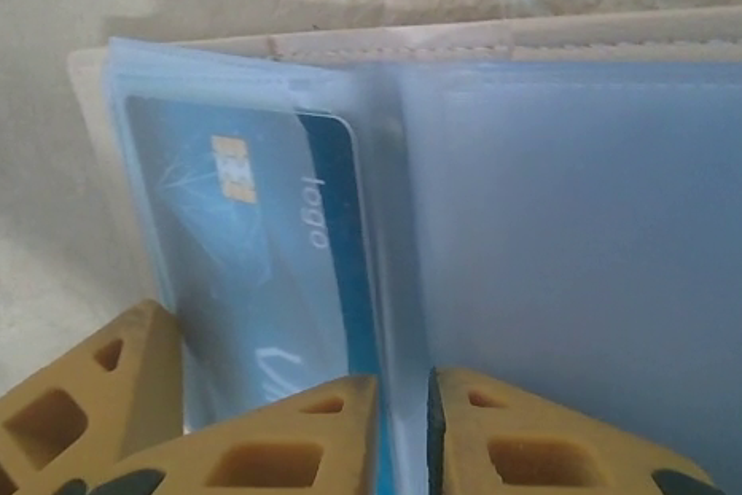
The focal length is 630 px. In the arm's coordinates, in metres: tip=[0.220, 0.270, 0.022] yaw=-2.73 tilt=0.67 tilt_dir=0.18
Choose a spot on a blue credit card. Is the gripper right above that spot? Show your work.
Blue credit card: at (250, 212)
Where the gripper would land: (428, 382)
Error right in the image ~ -0.031 m
Error up in the image ~ 0.023 m
Image right, in the arm's axes = (cos(yaw), sin(yaw)) = (cos(-2.73), sin(-2.73)) = (-0.916, -0.400)
Image up, in the arm's axes = (-sin(yaw), cos(yaw)) = (0.400, -0.916)
Move = error right * image right + error up * image up = -0.031 * (-0.916, -0.400) + 0.023 * (0.400, -0.916) = (0.038, -0.009) m
Target = tip + move = (0.220, 0.270) + (0.038, -0.009) = (0.258, 0.261) m
Distance to move = sqrt(0.038**2 + (-0.009)**2) = 0.039 m
Lined up (within 0.02 m)? 0.039 >= 0.02, so no
